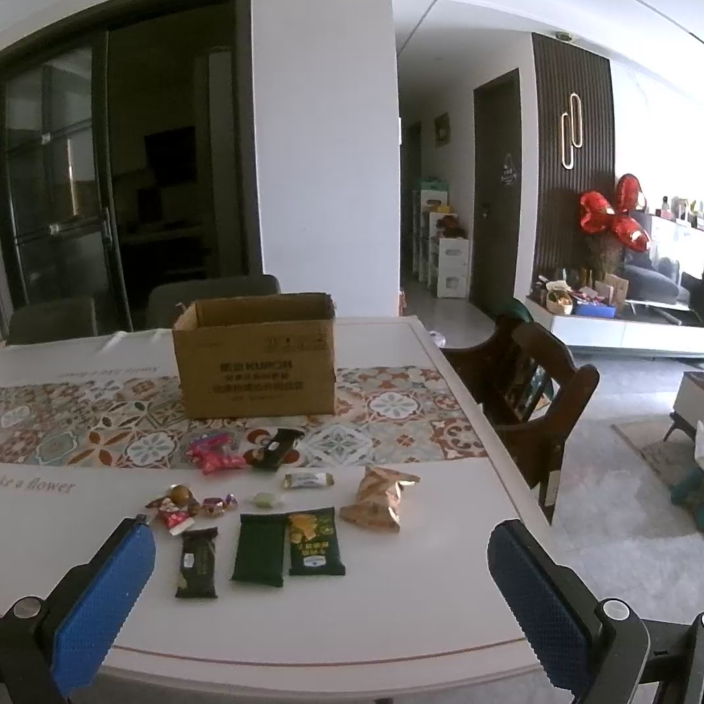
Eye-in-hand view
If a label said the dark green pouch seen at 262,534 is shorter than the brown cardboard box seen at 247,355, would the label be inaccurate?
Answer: No
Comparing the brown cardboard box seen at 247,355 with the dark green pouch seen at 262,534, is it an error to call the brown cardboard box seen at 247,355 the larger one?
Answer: No
